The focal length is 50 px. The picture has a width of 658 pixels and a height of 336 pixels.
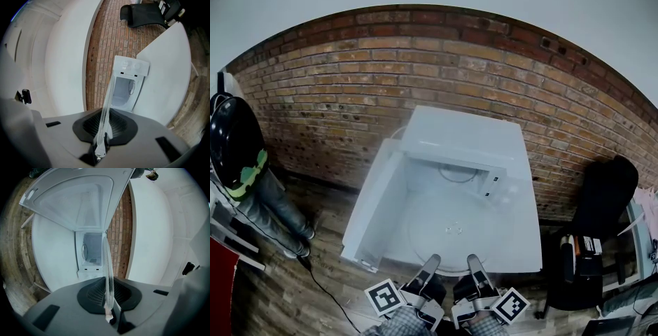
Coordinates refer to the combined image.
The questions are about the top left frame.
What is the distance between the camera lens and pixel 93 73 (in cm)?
75.3

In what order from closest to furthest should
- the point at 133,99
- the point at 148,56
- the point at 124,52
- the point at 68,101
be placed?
the point at 148,56 < the point at 133,99 < the point at 124,52 < the point at 68,101

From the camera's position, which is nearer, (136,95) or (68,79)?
(136,95)

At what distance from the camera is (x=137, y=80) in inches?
13.58

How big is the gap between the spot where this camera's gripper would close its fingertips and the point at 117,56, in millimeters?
307

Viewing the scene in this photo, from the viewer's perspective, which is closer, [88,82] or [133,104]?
[133,104]

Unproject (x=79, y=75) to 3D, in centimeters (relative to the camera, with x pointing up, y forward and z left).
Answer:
(11.8, 65.9, 37.9)

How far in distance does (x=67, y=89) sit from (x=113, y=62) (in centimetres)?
90.5

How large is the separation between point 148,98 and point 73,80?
92.4 centimetres

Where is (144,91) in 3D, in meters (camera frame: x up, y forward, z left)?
(-0.058, 0.320, -0.300)

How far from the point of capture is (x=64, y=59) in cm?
65.2

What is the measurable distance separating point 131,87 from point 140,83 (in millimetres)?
160

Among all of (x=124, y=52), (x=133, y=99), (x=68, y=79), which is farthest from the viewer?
(x=68, y=79)

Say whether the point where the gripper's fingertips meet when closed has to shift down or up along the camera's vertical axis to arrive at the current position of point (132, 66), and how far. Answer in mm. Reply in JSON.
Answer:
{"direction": "up", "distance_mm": 166}

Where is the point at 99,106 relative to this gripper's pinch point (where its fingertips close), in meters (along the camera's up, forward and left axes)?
(-0.388, 0.792, 0.109)

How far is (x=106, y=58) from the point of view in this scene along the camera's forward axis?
65.0 centimetres

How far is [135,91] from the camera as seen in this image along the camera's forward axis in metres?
0.39

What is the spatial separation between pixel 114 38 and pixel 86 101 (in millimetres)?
1179

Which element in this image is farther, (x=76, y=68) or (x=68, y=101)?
(x=68, y=101)

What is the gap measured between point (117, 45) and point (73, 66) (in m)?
0.70

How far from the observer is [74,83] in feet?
2.35

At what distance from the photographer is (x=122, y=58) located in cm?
29.1

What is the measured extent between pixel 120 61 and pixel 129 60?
6.0 cm

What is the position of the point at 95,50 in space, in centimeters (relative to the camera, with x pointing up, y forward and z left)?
(49.4, 65.3, 14.4)

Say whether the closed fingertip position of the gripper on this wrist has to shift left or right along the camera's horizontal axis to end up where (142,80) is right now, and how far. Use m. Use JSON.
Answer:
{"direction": "right", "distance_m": 0.293}

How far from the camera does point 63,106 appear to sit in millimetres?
1014

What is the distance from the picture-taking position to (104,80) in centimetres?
73.7
